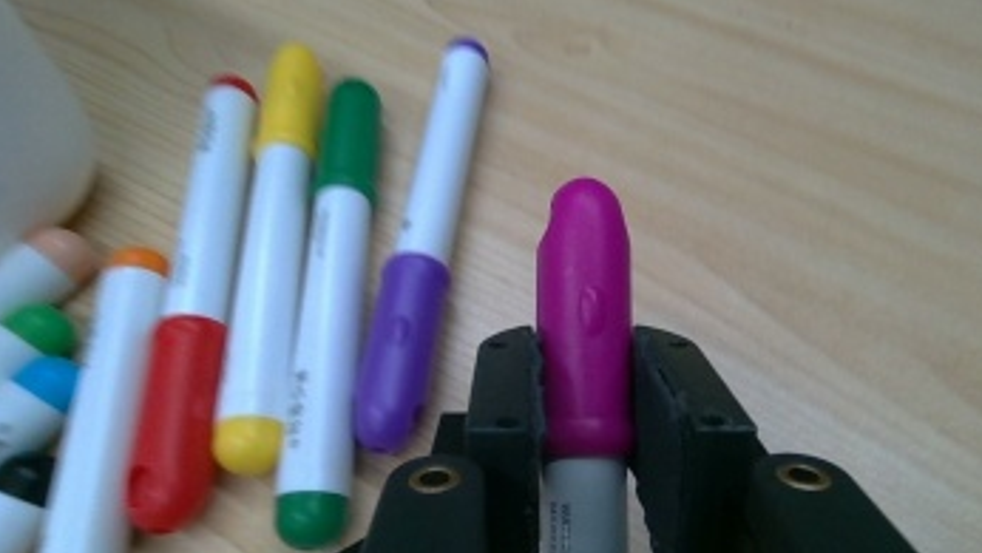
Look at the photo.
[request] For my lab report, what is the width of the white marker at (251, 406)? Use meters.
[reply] In reality, the white marker at (251, 406) is 0.013 meters wide.
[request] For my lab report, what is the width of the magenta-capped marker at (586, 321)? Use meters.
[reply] In reality, the magenta-capped marker at (586, 321) is 0.016 meters wide.
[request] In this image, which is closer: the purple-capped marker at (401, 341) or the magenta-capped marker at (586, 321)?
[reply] Out of the purple-capped marker at (401, 341) and the magenta-capped marker at (586, 321), closest to the camera is the magenta-capped marker.
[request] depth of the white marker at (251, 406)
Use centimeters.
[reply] From the lens, the white marker at (251, 406) is about 13.1 centimeters away.
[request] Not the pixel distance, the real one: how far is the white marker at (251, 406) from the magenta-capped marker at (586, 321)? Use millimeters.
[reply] The direct distance between the white marker at (251, 406) and the magenta-capped marker at (586, 321) works out to 77 millimeters.
